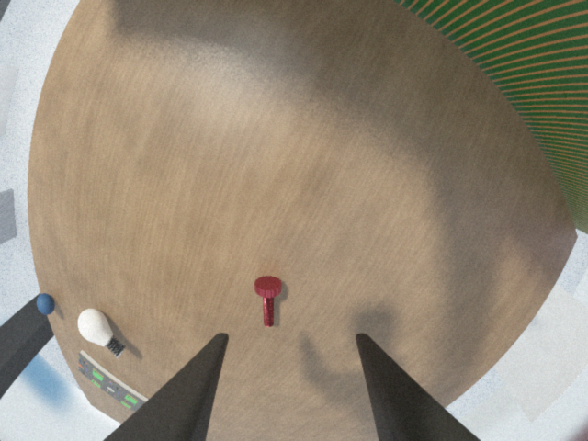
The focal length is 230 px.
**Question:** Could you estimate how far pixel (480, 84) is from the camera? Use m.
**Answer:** 0.145

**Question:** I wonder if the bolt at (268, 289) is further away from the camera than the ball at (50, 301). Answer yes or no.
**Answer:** no

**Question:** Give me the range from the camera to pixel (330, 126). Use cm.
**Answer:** 16.5

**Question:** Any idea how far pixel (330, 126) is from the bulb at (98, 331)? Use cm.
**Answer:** 36.4

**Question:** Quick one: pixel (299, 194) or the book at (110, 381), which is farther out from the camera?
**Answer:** book at (110, 381)

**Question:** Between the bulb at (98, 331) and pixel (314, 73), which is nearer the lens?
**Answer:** pixel (314, 73)

